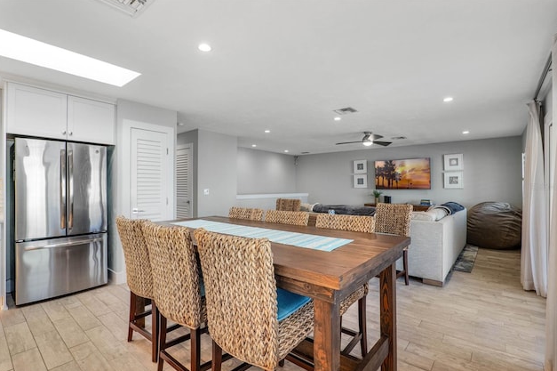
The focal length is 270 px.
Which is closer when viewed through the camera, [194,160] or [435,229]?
[435,229]

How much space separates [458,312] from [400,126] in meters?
3.39

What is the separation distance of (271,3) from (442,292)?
356cm

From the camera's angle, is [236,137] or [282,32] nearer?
[282,32]

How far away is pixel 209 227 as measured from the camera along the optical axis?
2.51 metres

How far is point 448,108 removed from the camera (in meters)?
3.83

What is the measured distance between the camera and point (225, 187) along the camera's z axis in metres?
5.66

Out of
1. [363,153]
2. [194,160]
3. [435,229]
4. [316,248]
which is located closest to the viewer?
[316,248]

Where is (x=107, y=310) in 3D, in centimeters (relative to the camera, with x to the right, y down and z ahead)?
(-178, 130, 277)

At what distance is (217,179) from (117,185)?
2172 millimetres

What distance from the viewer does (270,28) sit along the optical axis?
193 centimetres

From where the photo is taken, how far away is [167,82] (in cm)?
295

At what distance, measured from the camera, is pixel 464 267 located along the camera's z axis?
421cm

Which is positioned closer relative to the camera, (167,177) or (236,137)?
(167,177)

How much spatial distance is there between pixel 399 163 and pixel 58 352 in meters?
7.65

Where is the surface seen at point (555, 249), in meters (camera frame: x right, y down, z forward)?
(1.78, 0.41, 1.70)

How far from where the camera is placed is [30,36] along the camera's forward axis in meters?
2.05

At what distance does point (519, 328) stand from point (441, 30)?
2651mm

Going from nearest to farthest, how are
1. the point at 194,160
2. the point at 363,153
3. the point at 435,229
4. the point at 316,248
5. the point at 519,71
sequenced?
the point at 316,248 < the point at 519,71 < the point at 435,229 < the point at 194,160 < the point at 363,153

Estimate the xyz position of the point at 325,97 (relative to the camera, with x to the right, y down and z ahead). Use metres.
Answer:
(0.60, -1.13, 3.41)

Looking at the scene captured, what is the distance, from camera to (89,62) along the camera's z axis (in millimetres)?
2888

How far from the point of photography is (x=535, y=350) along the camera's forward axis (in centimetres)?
207

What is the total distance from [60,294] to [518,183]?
8.55 meters
